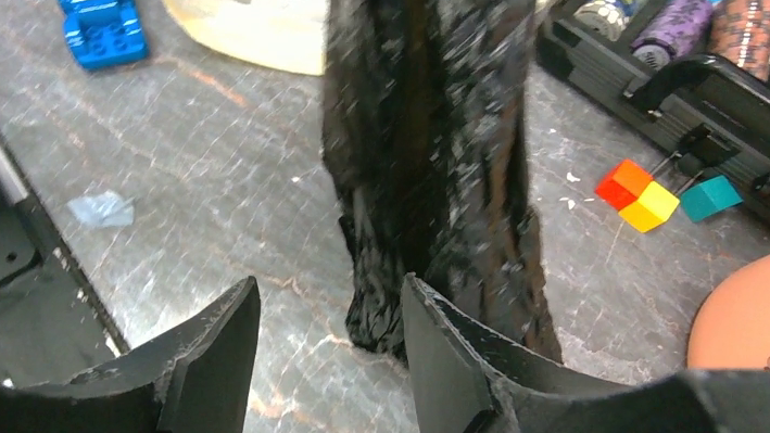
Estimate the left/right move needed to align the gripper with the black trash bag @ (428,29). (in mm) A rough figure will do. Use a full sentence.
The side-to-side move that centers the gripper on the black trash bag @ (428,29) is 24 millimeters to the right.
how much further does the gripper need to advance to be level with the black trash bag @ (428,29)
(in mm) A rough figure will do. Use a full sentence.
Looking down the gripper's axis, the fingertips are behind the black trash bag @ (428,29) by 27 millimeters.
